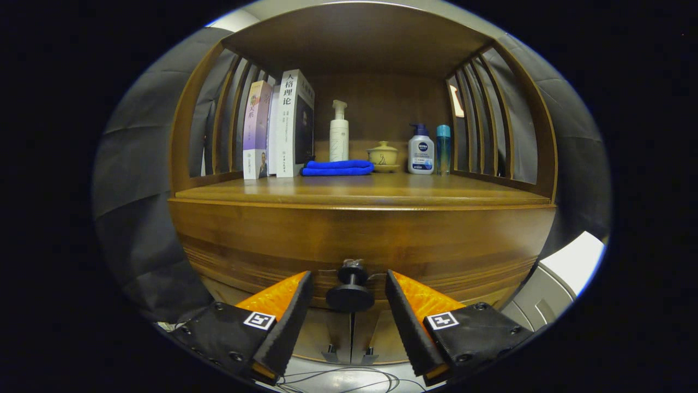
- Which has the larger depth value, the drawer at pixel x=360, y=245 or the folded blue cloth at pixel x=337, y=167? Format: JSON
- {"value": "folded blue cloth"}
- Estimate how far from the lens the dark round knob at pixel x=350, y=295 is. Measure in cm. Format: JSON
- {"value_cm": 11.4}
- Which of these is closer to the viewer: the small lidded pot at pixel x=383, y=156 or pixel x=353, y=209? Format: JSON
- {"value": "pixel x=353, y=209"}
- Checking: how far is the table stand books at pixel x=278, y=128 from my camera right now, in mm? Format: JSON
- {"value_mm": 283}
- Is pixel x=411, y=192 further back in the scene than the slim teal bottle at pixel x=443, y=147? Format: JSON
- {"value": false}
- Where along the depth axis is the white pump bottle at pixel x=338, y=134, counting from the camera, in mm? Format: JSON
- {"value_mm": 359}
